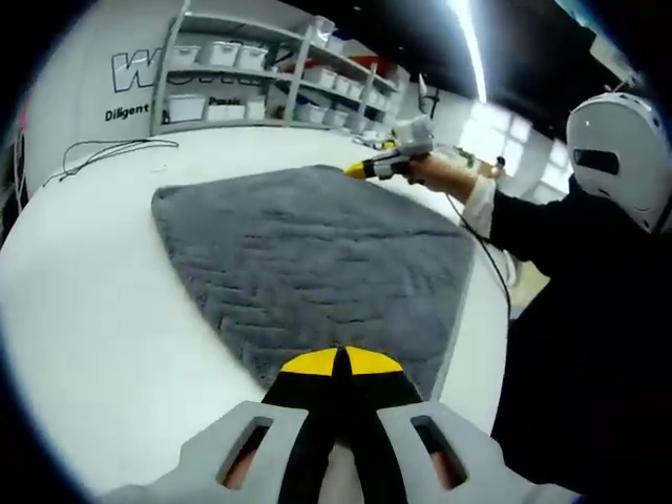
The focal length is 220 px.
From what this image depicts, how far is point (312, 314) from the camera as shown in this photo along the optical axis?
5.39 inches

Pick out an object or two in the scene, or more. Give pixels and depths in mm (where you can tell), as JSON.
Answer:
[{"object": "white table", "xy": [95, 305]}, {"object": "white helmet", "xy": [620, 147]}, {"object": "thin cable", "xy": [105, 152]}, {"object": "grey towel", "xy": [315, 252], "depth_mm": 188}]

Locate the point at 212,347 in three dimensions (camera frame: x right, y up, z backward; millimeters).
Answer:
(-75, -56, -106)

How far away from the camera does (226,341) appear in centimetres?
11.1

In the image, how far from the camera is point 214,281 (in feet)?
0.453

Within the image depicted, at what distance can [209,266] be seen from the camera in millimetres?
147

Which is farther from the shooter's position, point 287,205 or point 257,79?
point 257,79

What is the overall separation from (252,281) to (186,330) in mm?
58

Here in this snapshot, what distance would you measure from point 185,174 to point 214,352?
33.6 centimetres

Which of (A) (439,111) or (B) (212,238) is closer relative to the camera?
(B) (212,238)

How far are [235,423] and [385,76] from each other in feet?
17.734

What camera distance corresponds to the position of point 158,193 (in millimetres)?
201

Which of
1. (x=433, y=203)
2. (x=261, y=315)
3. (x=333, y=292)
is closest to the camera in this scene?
(x=261, y=315)

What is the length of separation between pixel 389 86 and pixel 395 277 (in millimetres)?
4652

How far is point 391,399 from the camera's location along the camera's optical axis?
0.064 meters

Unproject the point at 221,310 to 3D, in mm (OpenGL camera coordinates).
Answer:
(-76, -37, -124)

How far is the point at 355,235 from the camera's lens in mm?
227

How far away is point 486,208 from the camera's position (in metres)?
0.337
